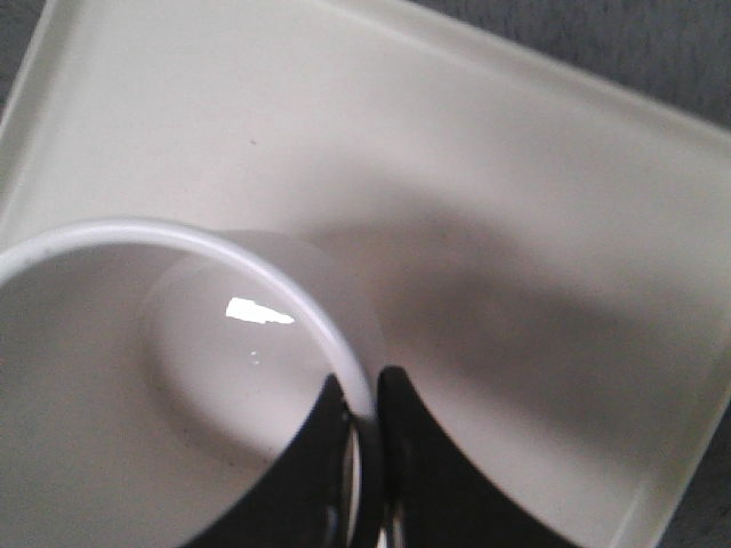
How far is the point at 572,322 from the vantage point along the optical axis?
8.48 inches

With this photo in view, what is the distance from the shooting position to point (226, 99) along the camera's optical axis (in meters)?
0.235

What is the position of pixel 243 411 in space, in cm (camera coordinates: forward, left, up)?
(18.1, 3.8, -4.8)

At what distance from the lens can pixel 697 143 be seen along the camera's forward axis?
0.207m

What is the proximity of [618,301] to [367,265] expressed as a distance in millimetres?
96

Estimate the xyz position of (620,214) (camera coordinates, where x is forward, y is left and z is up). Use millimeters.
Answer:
(214, -98, 18)

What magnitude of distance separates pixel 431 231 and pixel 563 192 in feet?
0.172

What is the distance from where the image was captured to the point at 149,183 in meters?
0.239

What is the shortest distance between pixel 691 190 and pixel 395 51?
0.124m

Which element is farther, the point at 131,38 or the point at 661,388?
the point at 131,38

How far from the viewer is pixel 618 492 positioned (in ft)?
0.697

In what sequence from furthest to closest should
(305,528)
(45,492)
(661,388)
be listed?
1. (661,388)
2. (45,492)
3. (305,528)

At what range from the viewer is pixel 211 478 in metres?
0.170

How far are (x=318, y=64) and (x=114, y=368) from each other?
0.141 meters

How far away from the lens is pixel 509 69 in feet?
0.714

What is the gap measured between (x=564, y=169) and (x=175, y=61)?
165 mm

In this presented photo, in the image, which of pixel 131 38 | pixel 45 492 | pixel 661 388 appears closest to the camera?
pixel 45 492

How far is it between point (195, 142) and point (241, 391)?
0.111m

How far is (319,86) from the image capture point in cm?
23.0

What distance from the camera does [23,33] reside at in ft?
0.819

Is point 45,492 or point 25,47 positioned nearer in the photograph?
point 45,492

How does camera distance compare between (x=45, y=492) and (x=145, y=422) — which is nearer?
(x=45, y=492)

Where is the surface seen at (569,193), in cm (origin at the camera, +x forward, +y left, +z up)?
(21.6, -7.9, 2.6)
